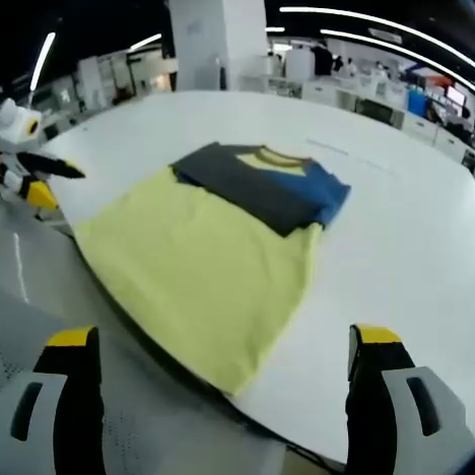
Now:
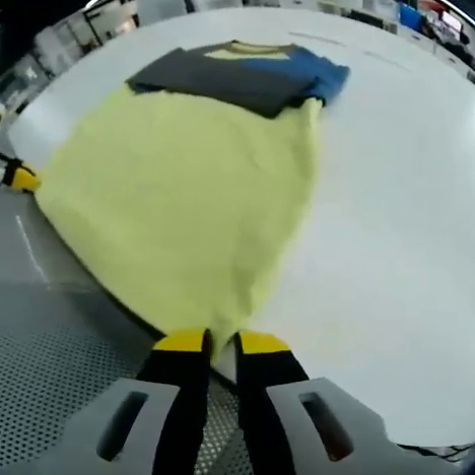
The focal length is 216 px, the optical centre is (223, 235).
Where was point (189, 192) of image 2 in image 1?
[220, 286]
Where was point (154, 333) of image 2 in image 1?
[183, 377]
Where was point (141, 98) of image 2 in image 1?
[182, 188]
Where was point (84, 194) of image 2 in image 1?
[131, 262]
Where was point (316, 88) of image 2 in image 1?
[319, 213]
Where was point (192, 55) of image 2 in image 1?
[226, 153]
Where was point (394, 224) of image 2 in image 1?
[356, 320]
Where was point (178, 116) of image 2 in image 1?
[214, 218]
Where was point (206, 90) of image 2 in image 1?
[237, 199]
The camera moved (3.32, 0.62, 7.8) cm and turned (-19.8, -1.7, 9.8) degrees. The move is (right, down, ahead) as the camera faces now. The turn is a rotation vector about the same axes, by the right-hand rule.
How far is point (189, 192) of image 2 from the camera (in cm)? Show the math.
In image 1: (220, 286)
Lens distortion: small
Without the rotation = (220, 286) rotated by (19.8, 1.7, -9.8) degrees = (229, 210)
Shift in x = 229 - 189 = 40 px
Pixels from centre = 229 - 223 = 6 px
Depth = (focal length * move right - pixels from centre * move ahead) / shift = (216 * 3.32 - 6 * 7.8) / 40 = (717.12 - 46.8) / 40 = 670.32 / 40 = 16.8 cm
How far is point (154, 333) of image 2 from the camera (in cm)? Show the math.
In image 1: (183, 377)
Lens distortion: too large to triangulate
Estimated depth: about 13.5 cm
